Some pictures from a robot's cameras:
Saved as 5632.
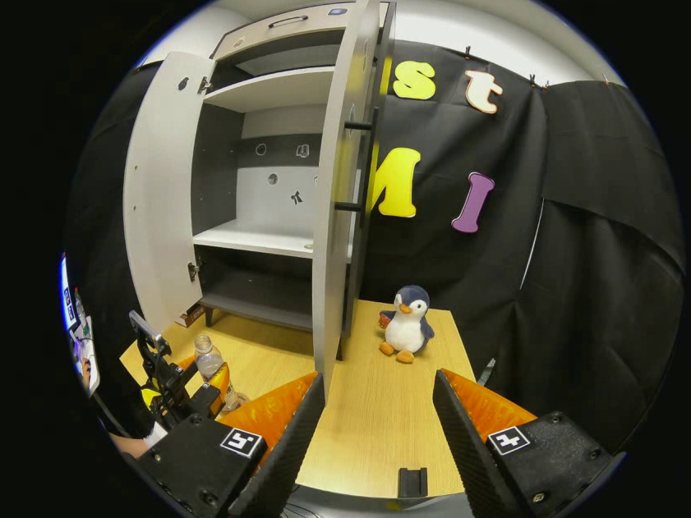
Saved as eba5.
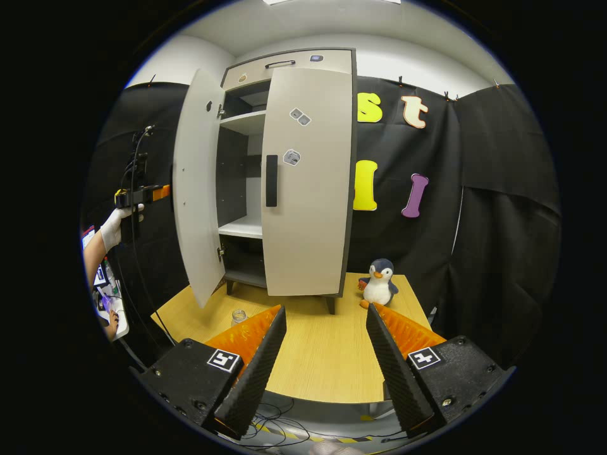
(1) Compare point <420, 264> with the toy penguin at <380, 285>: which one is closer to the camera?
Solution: The toy penguin at <380, 285>
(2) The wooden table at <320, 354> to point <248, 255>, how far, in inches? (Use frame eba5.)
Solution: 26.0 inches
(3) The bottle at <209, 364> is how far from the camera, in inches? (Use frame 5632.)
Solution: 12.8 inches
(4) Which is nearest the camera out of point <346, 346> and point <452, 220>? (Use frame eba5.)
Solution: Point <346, 346>
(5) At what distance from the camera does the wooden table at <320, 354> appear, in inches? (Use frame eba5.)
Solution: 17.6 inches
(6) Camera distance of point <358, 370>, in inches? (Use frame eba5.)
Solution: 14.3 inches
